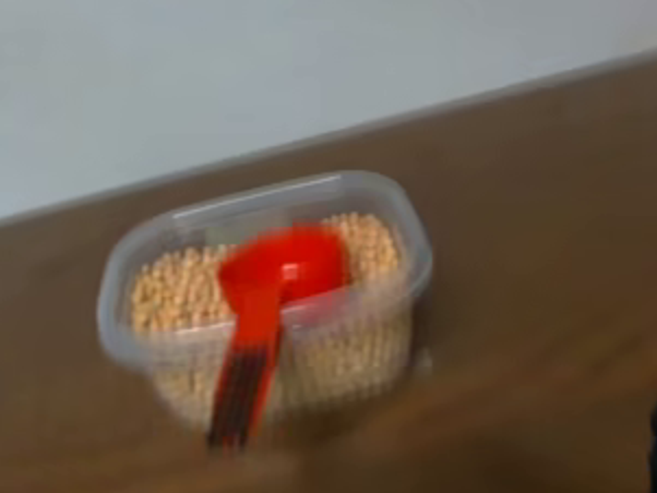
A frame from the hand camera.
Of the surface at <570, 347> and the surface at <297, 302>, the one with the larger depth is the surface at <570, 347>.
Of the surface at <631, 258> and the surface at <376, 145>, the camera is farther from the surface at <376, 145>.
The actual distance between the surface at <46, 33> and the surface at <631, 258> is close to 17.3 inches.
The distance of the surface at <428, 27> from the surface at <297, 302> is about 14.0 inches.
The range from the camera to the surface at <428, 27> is 22.9 inches.
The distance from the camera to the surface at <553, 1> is 23.3 inches.
